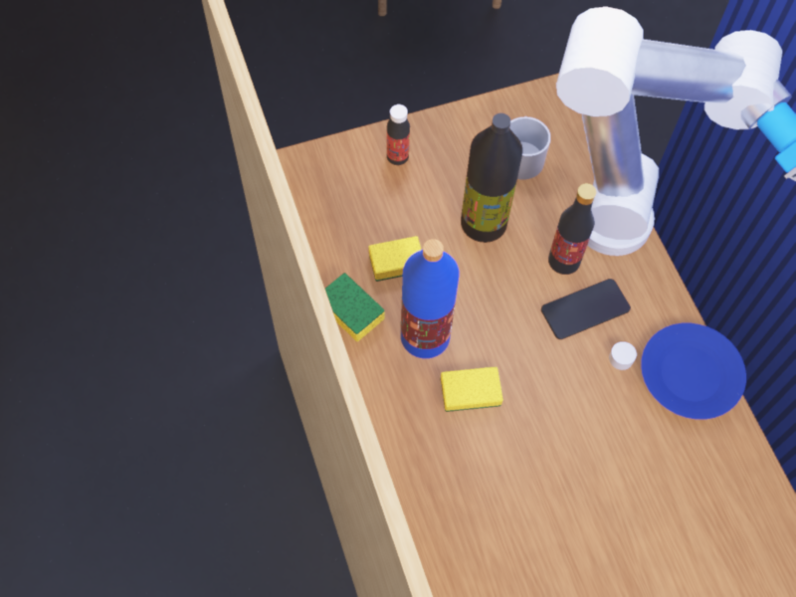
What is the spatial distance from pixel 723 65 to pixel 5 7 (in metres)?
2.55

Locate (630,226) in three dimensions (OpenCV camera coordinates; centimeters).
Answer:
(40.9, -12.7, 177.4)

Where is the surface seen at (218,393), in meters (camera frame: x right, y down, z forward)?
(-0.481, 0.255, 2.704)

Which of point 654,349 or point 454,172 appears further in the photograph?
point 454,172

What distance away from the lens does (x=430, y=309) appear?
1.58 metres

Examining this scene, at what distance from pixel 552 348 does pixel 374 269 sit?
34.4 centimetres

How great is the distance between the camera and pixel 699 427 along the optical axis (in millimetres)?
1706

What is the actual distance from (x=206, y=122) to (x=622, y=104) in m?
1.87

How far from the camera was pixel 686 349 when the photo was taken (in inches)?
69.56

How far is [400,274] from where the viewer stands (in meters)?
1.82

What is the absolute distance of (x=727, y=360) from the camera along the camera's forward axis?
5.741 feet

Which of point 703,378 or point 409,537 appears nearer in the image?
point 409,537

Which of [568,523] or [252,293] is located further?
[252,293]

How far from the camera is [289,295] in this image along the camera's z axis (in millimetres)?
1614

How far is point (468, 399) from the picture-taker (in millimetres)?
1694

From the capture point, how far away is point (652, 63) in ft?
5.00

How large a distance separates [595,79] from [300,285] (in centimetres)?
54.0
